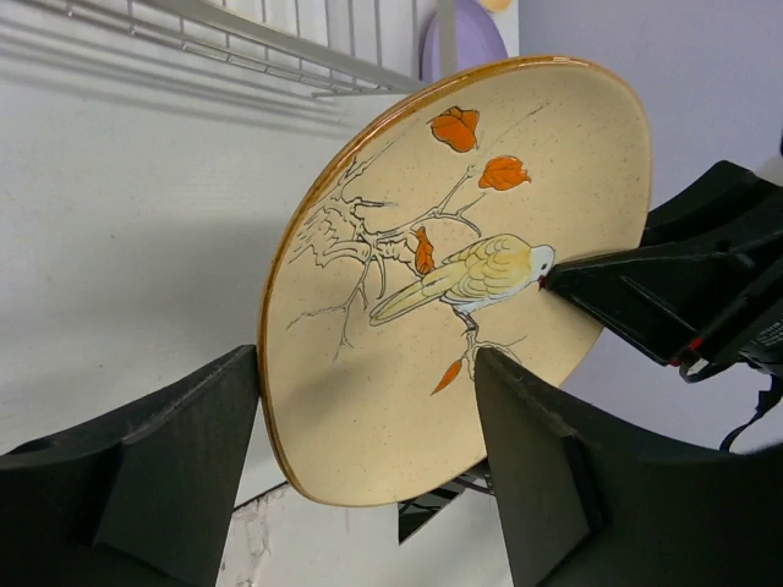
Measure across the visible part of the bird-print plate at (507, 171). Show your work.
Physical size ≈ 17.7 cm
Opposite edges: (271, 440), (632, 91)
Apparent size = √((632 − 271)² + (440 − 91)²) = 502 px
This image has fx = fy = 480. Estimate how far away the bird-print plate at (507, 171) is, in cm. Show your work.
Distance from the camera = focal length × physical size ÷ apparent size = 480 × 17.7 ÷ 502 = 16.9 cm
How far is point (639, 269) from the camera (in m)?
0.229
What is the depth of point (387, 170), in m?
0.136
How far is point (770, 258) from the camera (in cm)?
21.8
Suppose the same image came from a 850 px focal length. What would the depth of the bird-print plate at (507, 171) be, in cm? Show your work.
Distance from the camera = focal length × physical size ÷ apparent size = 850 × 17.7 ÷ 502 = 30.0 cm
